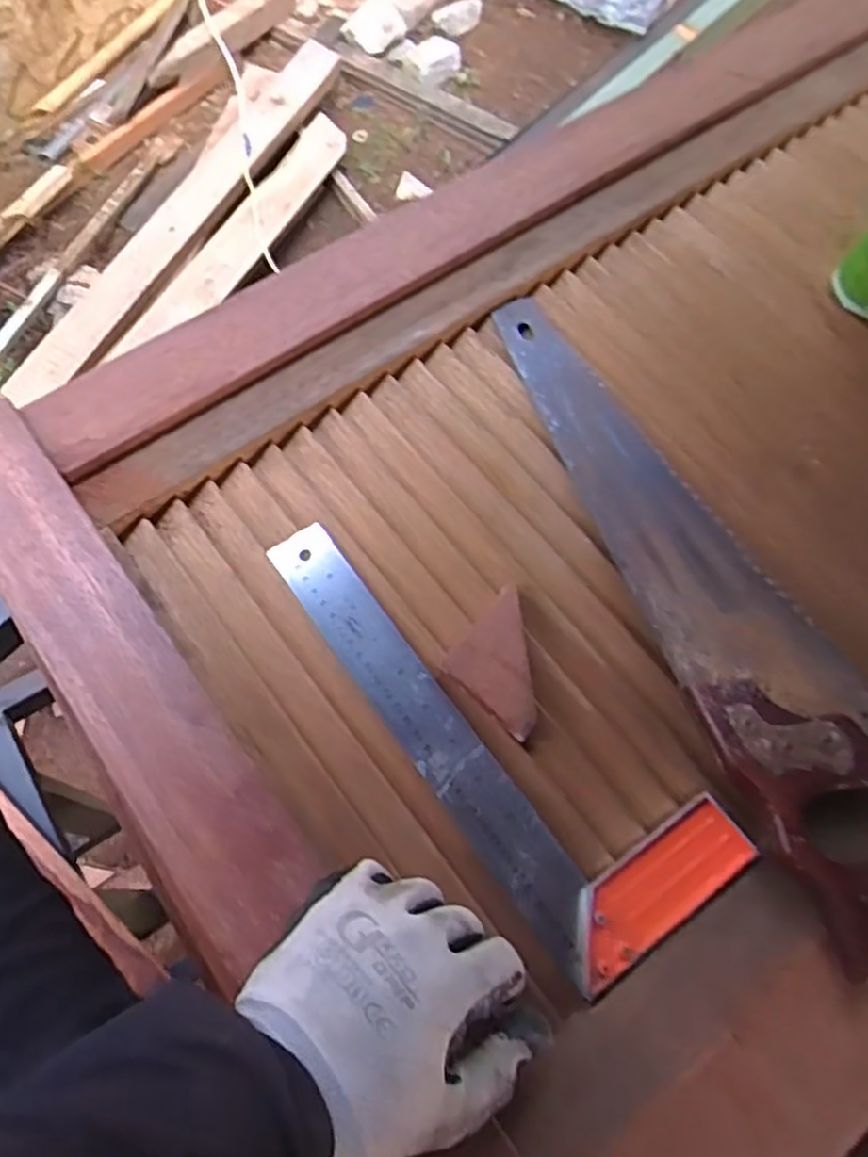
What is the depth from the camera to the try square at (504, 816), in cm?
41.8
